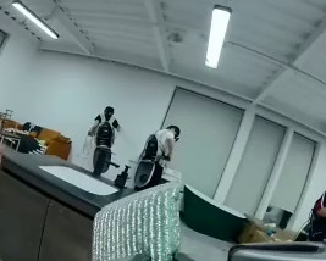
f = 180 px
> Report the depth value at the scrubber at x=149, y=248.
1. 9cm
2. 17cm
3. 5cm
1
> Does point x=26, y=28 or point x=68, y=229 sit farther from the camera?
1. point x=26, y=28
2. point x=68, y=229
1
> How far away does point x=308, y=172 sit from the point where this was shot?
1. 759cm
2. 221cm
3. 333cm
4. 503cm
3
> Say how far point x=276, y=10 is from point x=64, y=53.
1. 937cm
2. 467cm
2
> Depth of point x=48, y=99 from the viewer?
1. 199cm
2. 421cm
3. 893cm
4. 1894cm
2
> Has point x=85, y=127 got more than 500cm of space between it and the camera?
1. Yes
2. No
2
